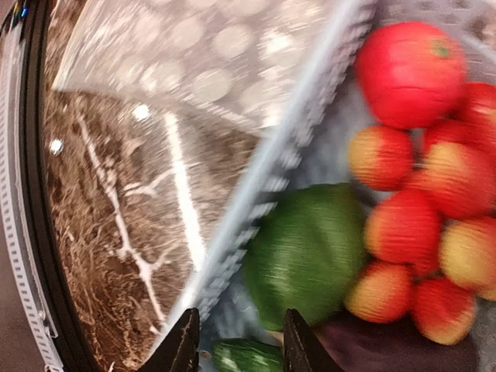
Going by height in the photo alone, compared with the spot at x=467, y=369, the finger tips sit higher.
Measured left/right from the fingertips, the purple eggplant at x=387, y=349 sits 0.078 m to the right.
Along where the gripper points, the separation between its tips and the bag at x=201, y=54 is 0.154 m.
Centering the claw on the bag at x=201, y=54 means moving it 0.032 m to the left and 0.099 m up.
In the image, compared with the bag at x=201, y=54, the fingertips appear lower.
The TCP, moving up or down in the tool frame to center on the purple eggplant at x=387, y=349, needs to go 0.038 m down.
